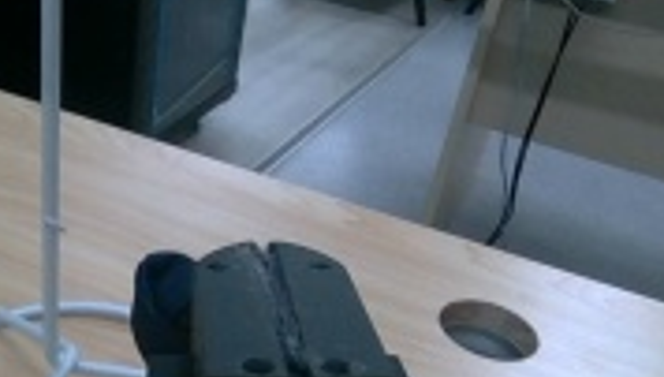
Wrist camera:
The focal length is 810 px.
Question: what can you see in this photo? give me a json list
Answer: ["wooden tabletop", "round hole in the tabletop", "white cord", "black cable", "dark gripper", "dark boxy object", "floor"]

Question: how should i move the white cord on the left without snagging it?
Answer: lift it gently, don't yank it

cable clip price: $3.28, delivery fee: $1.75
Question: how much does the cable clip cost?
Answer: $3.28

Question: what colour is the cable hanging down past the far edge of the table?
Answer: black

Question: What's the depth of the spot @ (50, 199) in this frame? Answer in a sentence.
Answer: The range from the camera to the spot @ (50, 199) is 261 mm.

